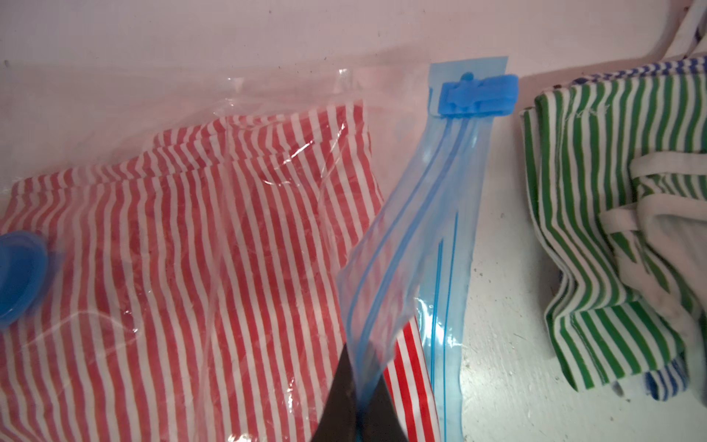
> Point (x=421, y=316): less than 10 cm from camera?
No.
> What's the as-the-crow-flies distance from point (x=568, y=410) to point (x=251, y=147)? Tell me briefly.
Around 27.5 cm, point to point.
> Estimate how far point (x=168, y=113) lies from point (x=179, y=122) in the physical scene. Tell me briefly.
1.2 cm or so.
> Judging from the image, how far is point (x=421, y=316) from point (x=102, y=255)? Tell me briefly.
Around 21.4 cm, point to point.
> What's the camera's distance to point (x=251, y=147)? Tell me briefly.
Looks like 16.8 cm.
